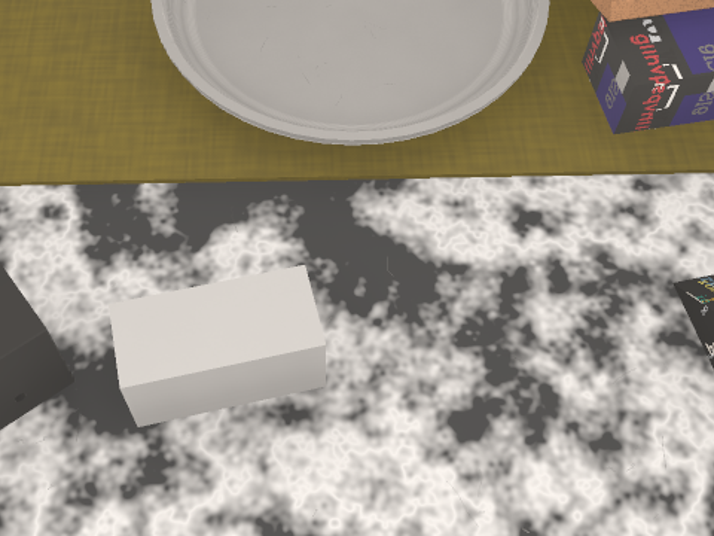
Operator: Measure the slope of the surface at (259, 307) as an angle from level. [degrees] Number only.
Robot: 0
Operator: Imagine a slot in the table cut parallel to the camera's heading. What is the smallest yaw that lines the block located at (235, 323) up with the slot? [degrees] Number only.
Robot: 72
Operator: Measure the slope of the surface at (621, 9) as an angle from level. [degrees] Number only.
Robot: 71
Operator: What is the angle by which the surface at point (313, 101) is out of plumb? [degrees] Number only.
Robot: 90
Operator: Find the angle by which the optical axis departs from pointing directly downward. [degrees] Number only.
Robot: 31
